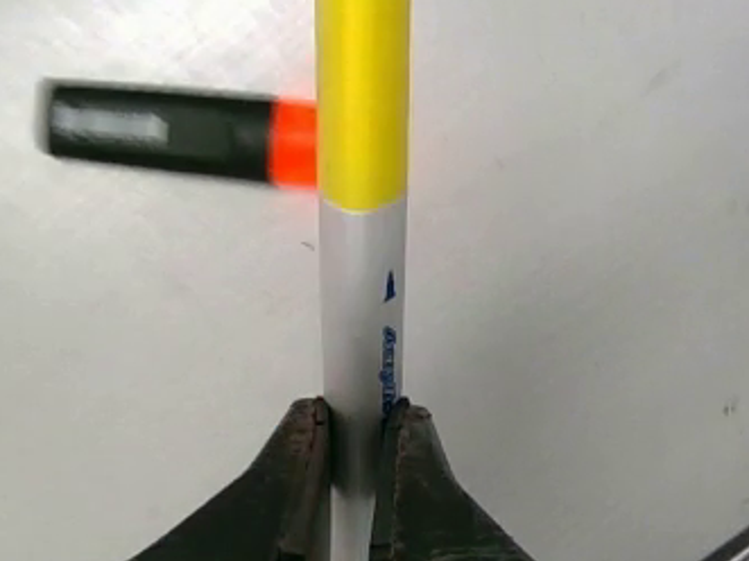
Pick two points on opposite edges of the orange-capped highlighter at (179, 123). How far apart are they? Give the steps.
Actual span ≈ 2.6 cm
Edges: (175, 173), (183, 92)
Apparent span = √((183 - 175)² + (173 - 92)²) = 81 px
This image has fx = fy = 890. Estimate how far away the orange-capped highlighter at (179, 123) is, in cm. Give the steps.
Distance from the camera = focal length · actual span / apparent span = 890 · 2.6 / 81 = 28.6 cm
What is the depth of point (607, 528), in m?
0.328
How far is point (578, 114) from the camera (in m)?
0.302
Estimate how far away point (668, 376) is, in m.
0.321
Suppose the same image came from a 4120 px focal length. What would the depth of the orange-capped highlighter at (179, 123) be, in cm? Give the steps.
Distance from the camera = focal length · actual span / apparent span = 4120 · 2.6 / 81 = 132.2 cm
